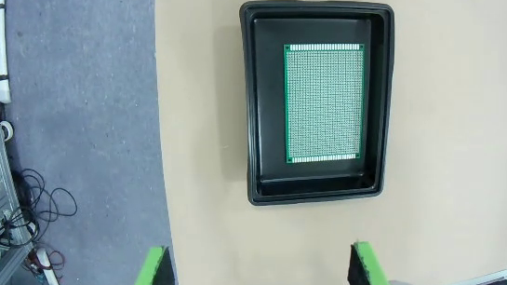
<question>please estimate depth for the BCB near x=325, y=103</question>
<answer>32.5 centimeters</answer>
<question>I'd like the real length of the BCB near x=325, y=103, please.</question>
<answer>11.8 centimeters</answer>
